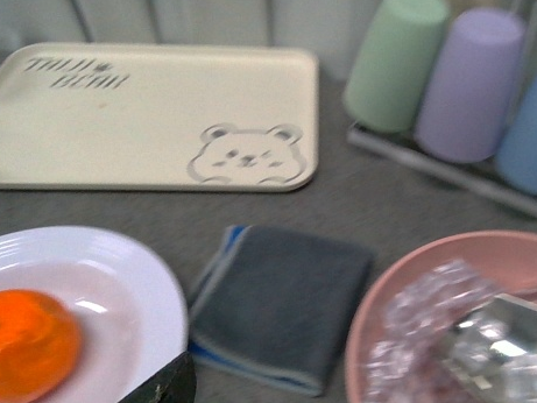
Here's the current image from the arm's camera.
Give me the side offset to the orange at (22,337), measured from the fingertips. 20.0 cm to the left
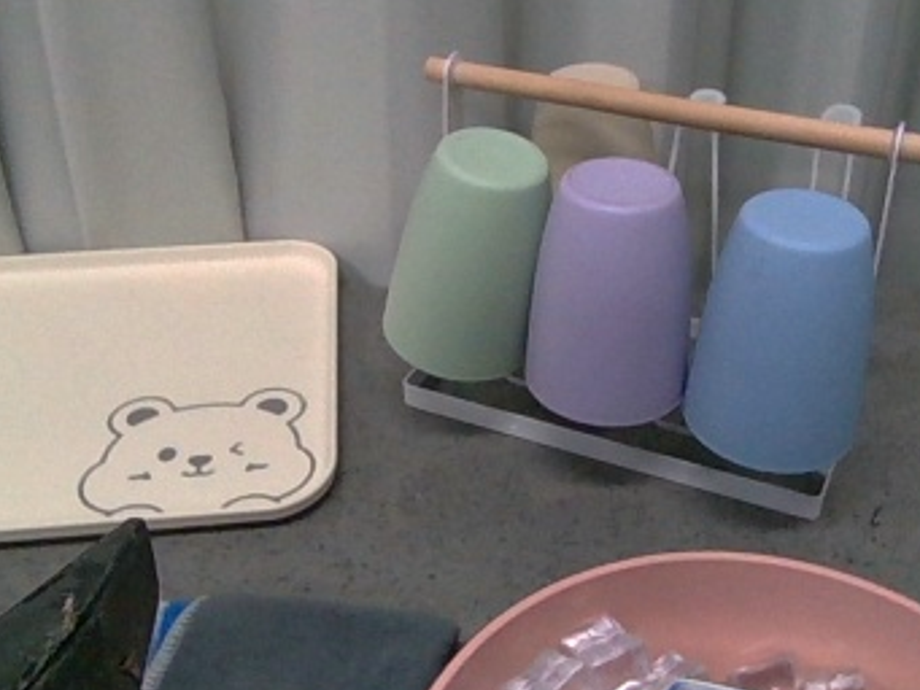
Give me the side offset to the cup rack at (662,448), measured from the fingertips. 7.8 cm to the right
